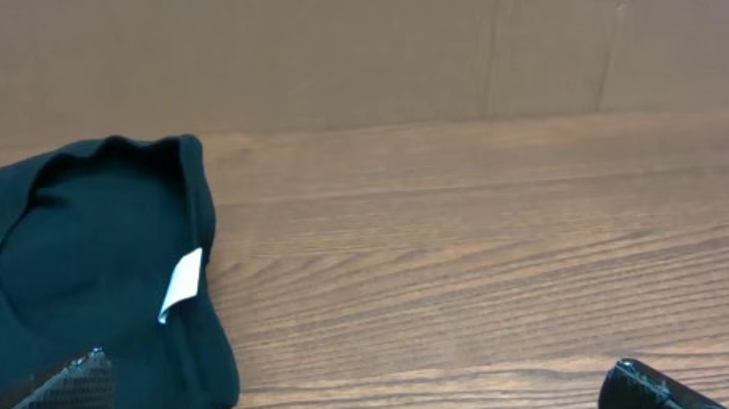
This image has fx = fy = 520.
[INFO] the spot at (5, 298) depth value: 23 cm
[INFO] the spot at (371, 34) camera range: 57 cm
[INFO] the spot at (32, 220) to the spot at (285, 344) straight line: 16 cm
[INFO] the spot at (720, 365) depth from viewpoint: 31 cm
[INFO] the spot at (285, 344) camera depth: 33 cm
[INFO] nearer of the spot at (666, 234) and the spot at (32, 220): the spot at (32, 220)
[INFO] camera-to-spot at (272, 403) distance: 29 cm
